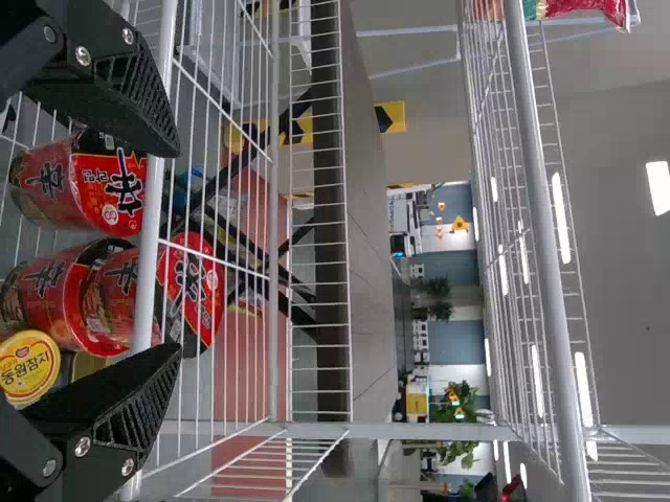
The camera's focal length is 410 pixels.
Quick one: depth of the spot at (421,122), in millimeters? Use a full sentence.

The spot at (421,122) is at a depth of 1678 mm.

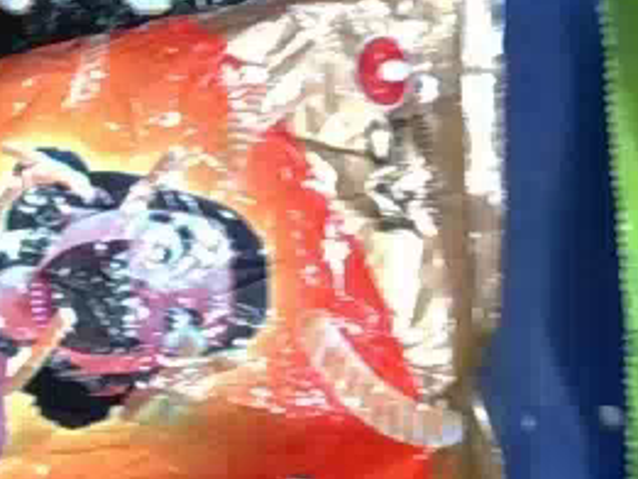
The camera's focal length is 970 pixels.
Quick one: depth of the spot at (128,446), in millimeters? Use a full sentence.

The spot at (128,446) is at a depth of 211 mm.

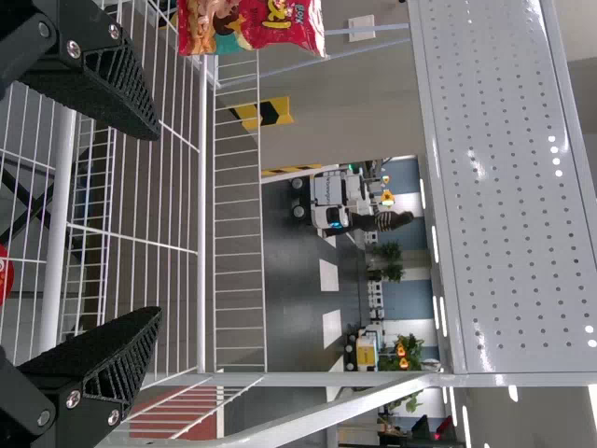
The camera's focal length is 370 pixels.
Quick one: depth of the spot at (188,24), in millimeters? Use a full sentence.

The spot at (188,24) is at a depth of 544 mm.

